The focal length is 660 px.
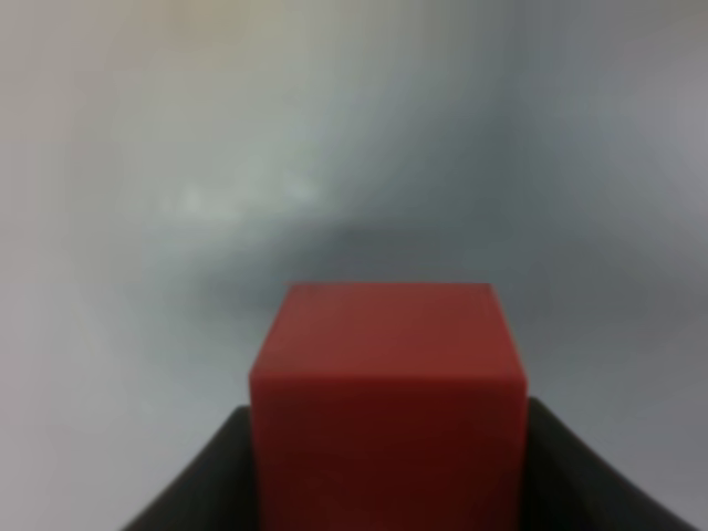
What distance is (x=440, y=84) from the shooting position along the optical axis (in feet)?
0.542

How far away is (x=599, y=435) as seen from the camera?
7.13 inches

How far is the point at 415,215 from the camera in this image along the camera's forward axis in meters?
0.172

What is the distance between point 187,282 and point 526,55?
103mm

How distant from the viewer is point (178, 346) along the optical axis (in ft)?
0.591

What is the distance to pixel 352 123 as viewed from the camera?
168 millimetres

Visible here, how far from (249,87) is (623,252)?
103mm

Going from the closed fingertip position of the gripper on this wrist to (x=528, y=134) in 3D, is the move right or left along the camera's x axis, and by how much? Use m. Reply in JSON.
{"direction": "right", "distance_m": 0.039}

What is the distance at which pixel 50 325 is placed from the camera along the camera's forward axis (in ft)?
0.591

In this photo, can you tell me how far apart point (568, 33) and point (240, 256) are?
3.86 inches

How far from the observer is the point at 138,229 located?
175 mm

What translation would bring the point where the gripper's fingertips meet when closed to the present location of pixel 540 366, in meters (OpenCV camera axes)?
(0.046, -0.005, 0.058)

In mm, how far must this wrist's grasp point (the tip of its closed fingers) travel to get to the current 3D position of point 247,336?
69

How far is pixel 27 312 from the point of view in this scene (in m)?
0.180

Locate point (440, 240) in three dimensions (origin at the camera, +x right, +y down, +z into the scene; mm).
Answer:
(23, -8, 173)

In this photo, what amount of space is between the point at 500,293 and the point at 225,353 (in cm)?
7.5

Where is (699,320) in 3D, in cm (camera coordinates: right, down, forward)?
(9.0, 1.3, 17.4)

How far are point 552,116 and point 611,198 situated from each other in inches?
1.01

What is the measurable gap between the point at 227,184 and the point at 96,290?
0.149ft

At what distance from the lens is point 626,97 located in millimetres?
165

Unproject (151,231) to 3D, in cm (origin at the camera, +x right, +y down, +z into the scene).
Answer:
(-5.2, -1.0, 17.4)
